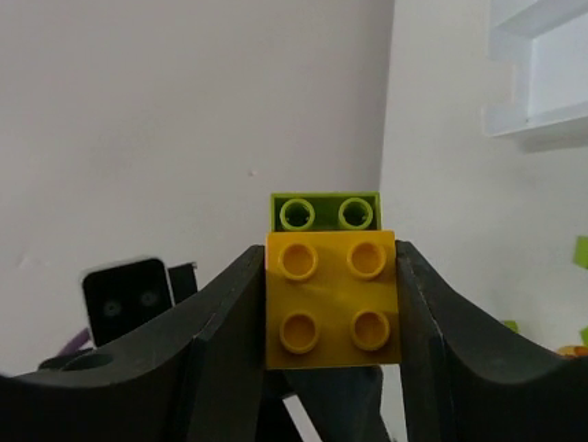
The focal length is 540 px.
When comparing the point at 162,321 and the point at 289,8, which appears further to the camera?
the point at 289,8

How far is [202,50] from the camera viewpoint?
725mm

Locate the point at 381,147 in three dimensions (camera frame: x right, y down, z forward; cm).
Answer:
(12.8, -10.7, 77.6)

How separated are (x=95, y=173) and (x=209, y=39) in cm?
22.9

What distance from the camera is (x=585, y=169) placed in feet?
0.995

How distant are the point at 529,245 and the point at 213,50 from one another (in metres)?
0.518

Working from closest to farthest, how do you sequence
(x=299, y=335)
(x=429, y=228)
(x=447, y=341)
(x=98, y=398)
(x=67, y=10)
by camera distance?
(x=98, y=398) → (x=447, y=341) → (x=299, y=335) → (x=429, y=228) → (x=67, y=10)

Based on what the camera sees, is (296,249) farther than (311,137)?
No

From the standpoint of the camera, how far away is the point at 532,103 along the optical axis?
360 mm

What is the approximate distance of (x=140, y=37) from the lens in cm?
71.2

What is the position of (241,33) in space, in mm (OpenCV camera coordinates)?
(-70, -255, 732)

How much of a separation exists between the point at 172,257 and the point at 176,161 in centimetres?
12.6

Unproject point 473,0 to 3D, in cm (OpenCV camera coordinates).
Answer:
(16.2, -19.9, 46.2)

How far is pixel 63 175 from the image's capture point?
709 millimetres

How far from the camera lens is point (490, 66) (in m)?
0.427

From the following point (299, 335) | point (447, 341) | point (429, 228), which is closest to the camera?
point (447, 341)

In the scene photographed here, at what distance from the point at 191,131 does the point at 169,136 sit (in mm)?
29

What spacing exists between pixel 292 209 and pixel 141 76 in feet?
2.054

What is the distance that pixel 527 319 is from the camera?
0.359 metres

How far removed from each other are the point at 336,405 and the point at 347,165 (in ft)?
1.939

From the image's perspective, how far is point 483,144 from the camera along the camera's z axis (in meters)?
0.433

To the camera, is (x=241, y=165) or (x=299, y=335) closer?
(x=299, y=335)

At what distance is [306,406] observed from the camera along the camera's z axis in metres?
0.226
